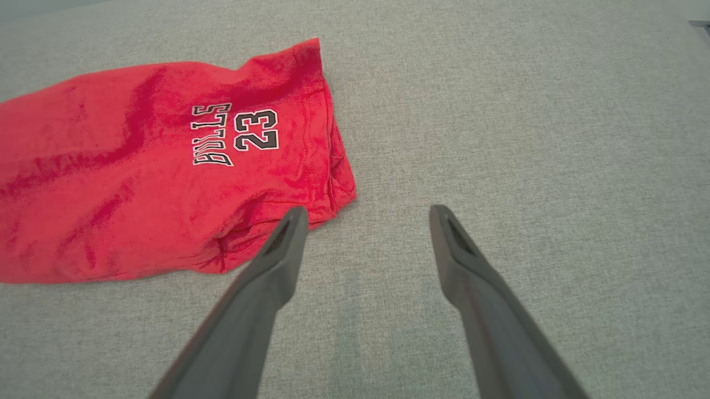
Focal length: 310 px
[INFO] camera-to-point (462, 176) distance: 22 centimeters
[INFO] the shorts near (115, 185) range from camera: 20 centimeters
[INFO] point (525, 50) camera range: 27 centimeters
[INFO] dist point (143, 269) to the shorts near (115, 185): 6 centimeters
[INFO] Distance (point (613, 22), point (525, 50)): 11 centimeters
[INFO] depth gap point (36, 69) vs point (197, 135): 6 centimeters
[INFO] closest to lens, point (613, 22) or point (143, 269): Point (143, 269)
